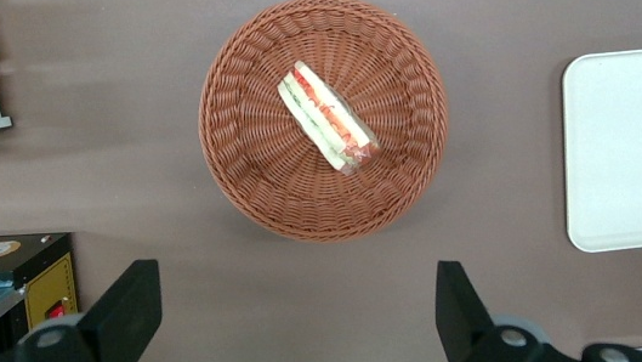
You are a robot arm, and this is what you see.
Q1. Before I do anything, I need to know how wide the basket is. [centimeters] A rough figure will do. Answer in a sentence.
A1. The basket is approximately 29 cm in width.

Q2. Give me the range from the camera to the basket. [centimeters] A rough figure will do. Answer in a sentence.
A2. The camera depth at the basket is 60 cm.

